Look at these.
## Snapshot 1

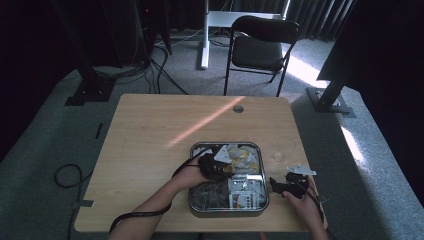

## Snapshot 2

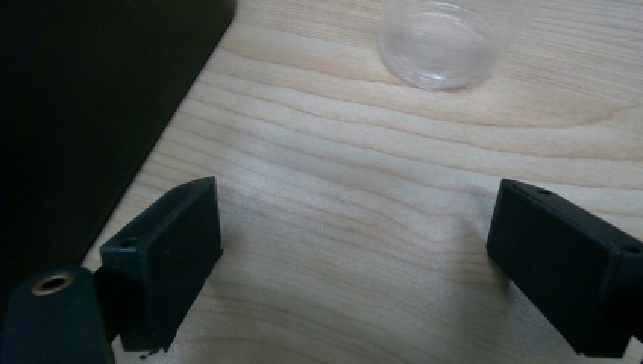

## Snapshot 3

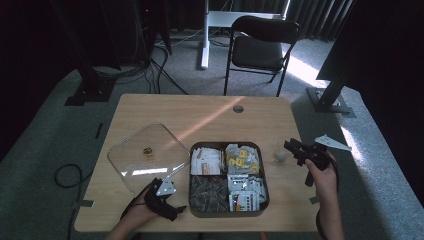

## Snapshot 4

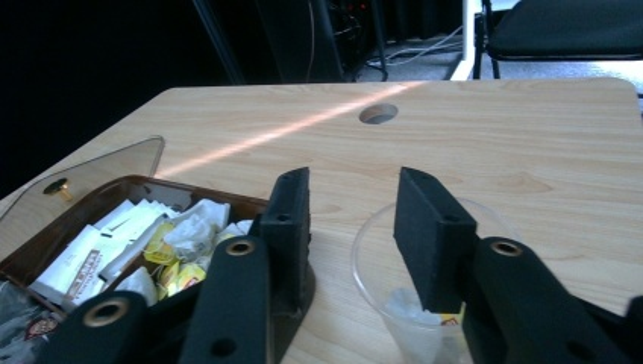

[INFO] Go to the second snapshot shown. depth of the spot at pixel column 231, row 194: 109 mm
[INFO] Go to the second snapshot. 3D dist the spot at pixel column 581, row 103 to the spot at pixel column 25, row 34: 170 mm
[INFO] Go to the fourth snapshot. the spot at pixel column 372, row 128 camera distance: 399 mm
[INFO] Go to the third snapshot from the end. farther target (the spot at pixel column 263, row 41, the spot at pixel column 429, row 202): the spot at pixel column 263, row 41
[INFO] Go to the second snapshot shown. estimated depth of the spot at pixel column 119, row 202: 107 mm
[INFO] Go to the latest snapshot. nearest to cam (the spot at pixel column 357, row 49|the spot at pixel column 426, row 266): the spot at pixel column 426, row 266
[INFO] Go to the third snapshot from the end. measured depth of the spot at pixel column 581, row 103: 124 mm
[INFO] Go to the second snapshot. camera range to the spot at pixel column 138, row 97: 104 mm
